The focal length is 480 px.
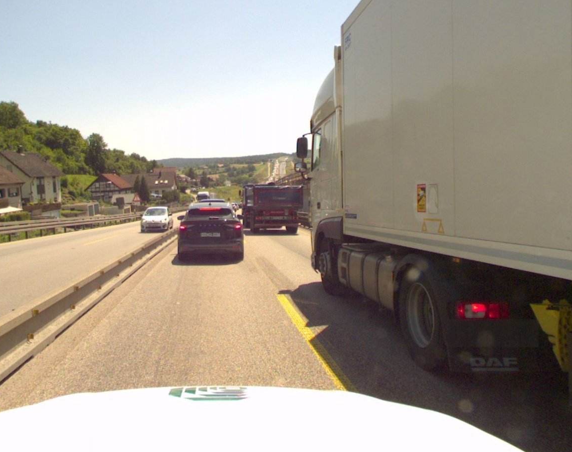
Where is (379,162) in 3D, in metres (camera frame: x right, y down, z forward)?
(0.97, -0.69, 5.49)

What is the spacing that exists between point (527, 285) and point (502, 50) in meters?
1.77

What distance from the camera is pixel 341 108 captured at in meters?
7.00

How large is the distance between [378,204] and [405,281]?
0.90m

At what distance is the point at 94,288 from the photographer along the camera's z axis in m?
7.42

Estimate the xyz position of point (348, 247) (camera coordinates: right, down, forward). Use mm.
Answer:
(843, 294, 7250)

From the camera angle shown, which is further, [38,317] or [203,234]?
[203,234]

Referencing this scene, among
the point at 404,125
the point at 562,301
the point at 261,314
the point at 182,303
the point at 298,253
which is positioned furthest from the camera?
the point at 298,253

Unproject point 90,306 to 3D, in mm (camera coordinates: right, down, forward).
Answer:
(-2941, 1195, 6897)

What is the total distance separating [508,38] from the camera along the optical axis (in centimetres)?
329

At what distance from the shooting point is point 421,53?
174 inches

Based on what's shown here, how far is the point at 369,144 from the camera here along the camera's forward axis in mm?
5784

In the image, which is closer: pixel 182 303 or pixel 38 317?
pixel 38 317

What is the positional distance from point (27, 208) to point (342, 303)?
74198 mm

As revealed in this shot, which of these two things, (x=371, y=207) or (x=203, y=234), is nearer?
(x=371, y=207)

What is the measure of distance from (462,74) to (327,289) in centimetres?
490

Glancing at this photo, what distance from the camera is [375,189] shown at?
5625mm

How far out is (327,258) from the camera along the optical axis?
8.10 meters

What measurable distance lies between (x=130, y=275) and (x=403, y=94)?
24.5 ft

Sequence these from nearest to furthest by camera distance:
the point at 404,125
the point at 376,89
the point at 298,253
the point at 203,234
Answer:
1. the point at 404,125
2. the point at 376,89
3. the point at 203,234
4. the point at 298,253

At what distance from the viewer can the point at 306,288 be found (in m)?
8.97

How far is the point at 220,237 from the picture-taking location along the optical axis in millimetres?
12240

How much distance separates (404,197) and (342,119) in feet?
8.03
